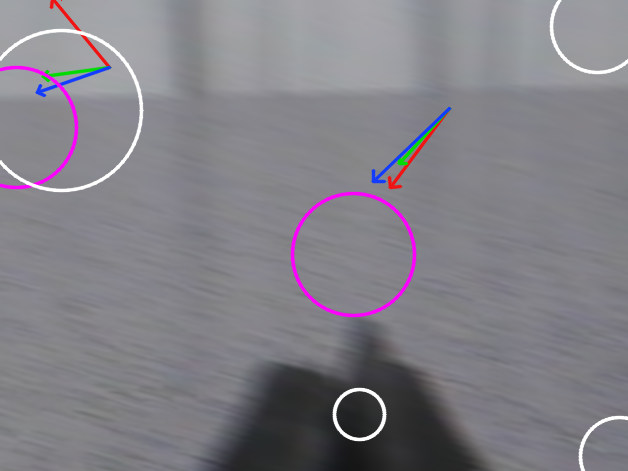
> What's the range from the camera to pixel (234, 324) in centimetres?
40.8 centimetres.
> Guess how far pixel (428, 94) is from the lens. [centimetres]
71.4 centimetres.
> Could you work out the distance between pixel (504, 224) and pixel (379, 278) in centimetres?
7.7 centimetres.
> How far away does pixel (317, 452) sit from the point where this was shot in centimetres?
10.0 centimetres.
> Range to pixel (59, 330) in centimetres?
40.8 centimetres.
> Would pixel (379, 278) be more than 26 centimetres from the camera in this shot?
Yes.
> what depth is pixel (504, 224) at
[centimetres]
49.3 centimetres.
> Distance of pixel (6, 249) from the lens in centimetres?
48.4 centimetres.
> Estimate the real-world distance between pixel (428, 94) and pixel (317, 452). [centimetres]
62.7 centimetres.
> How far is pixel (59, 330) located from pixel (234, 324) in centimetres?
5.8 centimetres.
